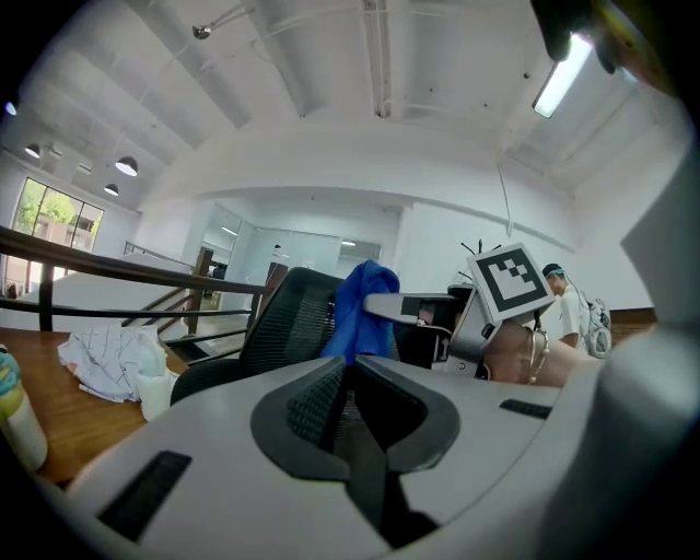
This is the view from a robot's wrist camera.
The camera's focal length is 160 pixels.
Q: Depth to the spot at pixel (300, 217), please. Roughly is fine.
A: Depth: 3.5m.
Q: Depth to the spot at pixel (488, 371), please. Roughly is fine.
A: Depth: 0.1m.
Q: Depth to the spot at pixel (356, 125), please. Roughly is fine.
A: Depth: 1.6m.
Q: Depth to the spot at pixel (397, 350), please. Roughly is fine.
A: Depth: 0.2m.
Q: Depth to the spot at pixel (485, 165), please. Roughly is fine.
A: Depth: 1.3m.
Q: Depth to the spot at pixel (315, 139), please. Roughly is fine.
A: Depth: 1.7m.
